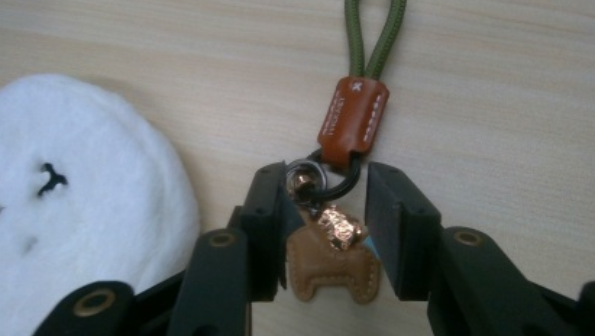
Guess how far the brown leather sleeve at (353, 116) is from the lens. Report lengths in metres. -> 0.137
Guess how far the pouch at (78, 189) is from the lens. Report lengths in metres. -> 0.149
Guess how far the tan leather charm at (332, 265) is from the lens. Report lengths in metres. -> 0.133
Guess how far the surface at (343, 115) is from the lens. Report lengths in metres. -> 0.139
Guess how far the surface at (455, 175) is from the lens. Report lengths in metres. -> 0.134
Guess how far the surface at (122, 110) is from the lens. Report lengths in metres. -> 0.155
